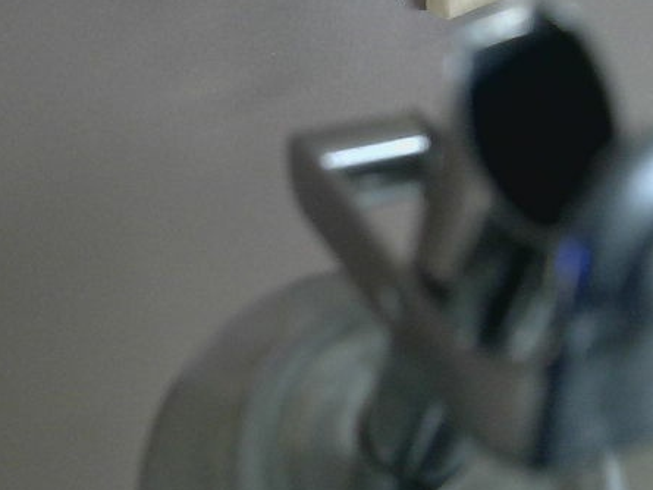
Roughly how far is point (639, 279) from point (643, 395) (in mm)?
24

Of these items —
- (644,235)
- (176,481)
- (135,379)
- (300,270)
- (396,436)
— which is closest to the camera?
(644,235)

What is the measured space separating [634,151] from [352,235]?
2.42 inches

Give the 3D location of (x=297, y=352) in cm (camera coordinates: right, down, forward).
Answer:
(-0.9, 3.4, 21.4)

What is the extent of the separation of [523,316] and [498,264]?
12 mm

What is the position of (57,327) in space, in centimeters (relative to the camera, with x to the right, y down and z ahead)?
(-13.3, 4.1, 32.9)

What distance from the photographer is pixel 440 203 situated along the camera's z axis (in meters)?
0.131

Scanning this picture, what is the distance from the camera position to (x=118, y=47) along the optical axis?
27.2 centimetres

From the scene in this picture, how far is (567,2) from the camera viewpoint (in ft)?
1.350

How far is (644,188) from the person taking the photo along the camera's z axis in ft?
0.400

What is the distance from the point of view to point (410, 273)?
0.468ft

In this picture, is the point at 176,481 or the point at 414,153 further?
the point at 176,481

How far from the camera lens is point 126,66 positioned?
0.278 meters

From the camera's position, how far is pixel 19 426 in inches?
13.74

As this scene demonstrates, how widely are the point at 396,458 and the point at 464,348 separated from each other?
59 mm

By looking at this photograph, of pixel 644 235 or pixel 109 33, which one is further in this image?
pixel 109 33

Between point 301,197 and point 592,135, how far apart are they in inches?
3.04

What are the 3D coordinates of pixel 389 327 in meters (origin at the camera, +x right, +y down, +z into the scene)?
(0.013, 0.018, 0.147)

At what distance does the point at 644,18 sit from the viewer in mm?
464

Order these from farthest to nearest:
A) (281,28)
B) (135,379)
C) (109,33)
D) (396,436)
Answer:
(135,379) → (281,28) → (109,33) → (396,436)

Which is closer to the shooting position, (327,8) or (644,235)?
(644,235)

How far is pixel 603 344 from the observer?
0.419ft

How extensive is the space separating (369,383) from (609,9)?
1.133 ft
